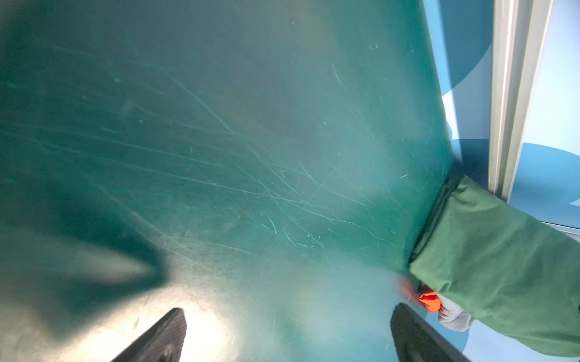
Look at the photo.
Input: Ranking the spot at (118,103) and the spot at (199,342) by distance from the camera, which comes out farther?
Output: The spot at (199,342) is farther.
Input: Ranking the spot at (321,268) and the spot at (275,214) by distance from the camera, which comes out farther?
Output: The spot at (321,268) is farther.
Input: Ranking the spot at (318,159) and the spot at (206,71) by distance from the camera, which comes out farther?
Output: The spot at (318,159) is farther.
Input: please estimate depth for the spot at (215,23)
Output: Roughly 9.4 cm from the viewpoint.
Input: Please compute the straight-line distance between the spot at (206,71) and the spot at (275,214).
Output: About 8.7 cm.
